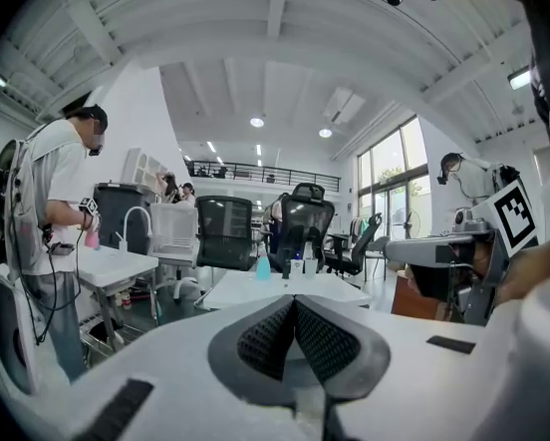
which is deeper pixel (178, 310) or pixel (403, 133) pixel (403, 133)
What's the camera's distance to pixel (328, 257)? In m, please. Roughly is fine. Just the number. 1.8
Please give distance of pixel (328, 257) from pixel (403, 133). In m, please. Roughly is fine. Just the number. 5.0
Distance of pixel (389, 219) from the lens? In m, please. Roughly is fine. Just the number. 4.2
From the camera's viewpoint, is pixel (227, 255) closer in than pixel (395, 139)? Yes.
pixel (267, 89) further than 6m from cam No.
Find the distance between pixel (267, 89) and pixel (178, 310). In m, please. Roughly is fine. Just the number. 5.6
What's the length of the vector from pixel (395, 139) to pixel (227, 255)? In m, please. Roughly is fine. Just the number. 6.0
